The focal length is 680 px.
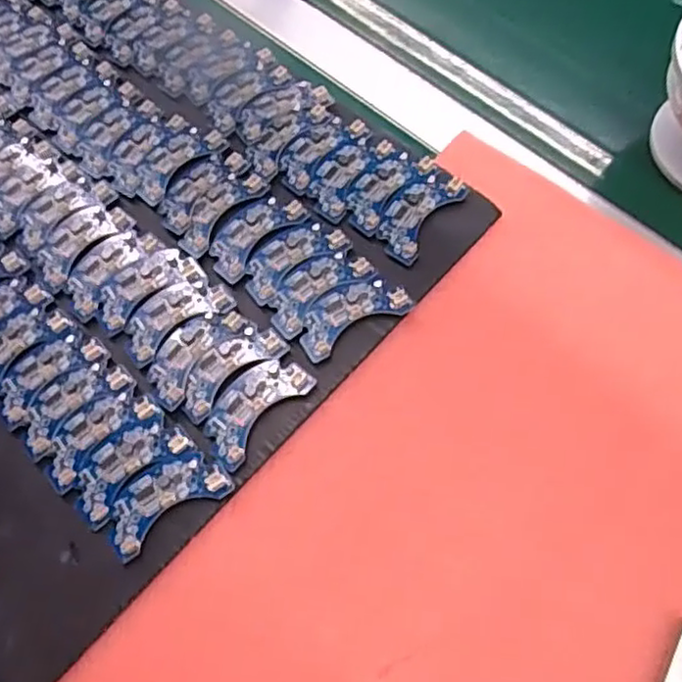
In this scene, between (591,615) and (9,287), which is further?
(9,287)

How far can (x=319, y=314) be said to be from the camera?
38.2cm

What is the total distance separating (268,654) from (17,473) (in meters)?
0.162

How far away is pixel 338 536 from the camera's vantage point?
0.345m

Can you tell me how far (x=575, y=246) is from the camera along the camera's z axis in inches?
15.83

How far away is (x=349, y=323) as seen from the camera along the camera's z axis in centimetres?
37.8

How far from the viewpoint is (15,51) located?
0.477 meters

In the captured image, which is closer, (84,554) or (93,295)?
(84,554)

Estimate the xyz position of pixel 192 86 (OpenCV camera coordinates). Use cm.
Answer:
(-10.0, -17.2, 45.8)

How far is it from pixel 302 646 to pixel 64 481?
0.146 metres

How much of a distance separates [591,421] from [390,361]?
0.115 metres

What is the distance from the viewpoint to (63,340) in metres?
0.383

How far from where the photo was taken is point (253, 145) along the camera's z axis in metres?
0.432

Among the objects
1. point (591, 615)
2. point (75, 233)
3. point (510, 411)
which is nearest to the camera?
point (591, 615)

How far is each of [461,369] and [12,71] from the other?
369 mm

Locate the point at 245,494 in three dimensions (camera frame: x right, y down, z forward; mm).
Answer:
(-50, 80, 353)

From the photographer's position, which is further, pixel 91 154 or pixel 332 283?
pixel 91 154

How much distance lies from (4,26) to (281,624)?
0.447m

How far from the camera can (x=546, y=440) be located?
37.0cm

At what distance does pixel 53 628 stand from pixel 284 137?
30.7 centimetres

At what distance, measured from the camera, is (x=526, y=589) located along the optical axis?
33.7cm

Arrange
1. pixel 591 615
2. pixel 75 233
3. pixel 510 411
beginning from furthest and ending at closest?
1. pixel 75 233
2. pixel 510 411
3. pixel 591 615

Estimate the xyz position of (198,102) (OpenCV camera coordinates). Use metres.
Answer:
(-0.095, -0.159, 0.452)
